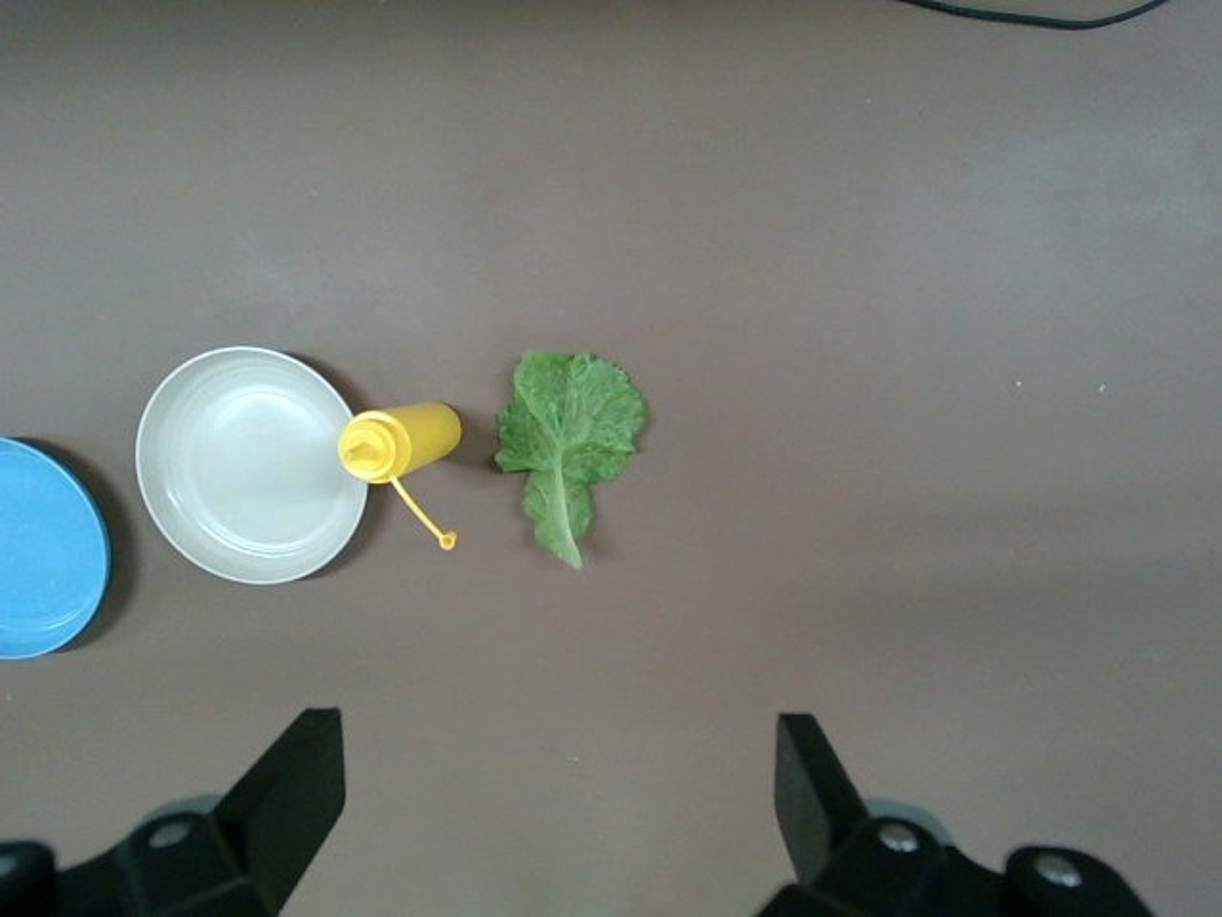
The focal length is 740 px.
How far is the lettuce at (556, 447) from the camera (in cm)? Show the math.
Physical size: about 14.1 cm
Edges: (525, 514), (600, 357)
Size in the image = sqrt((600 - 525)^2 + (514 - 357)^2) = 174 px
Depth = focal length * physical size / size in the image = 740 * 14.1 / 174 = 60.0 cm
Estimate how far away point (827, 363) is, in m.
0.589
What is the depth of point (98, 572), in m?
0.636
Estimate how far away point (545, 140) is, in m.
0.578
